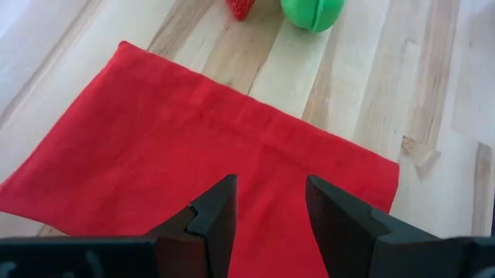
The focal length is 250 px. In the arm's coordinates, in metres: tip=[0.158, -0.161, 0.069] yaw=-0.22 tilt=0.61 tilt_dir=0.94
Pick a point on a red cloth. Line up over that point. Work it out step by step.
Red cloth: at (158, 130)
Going straight down, the gripper lands at: (236, 188)
Gap right in the image ≈ -0.055 m
Gap up in the image ≈ 0.041 m
Image right, in the arm's axes = (cos(yaw), sin(yaw)) = (cos(-0.22), sin(-0.22)) = (0.976, -0.218)
Image up, in the arm's axes = (-sin(yaw), cos(yaw)) = (0.218, 0.976)
Move = gap right · image right + gap up · image up = -0.055 · (0.976, -0.218) + 0.041 · (0.218, 0.976) = (-0.045, 0.052) m
Goal = tip + move = (0.158, -0.161) + (-0.045, 0.052) = (0.113, -0.109) m
Length of the move = √((-0.045)² + 0.052²) = 0.069 m
Lined up to begin with (within 0.02 m)? 0.069 ≥ 0.02, so no
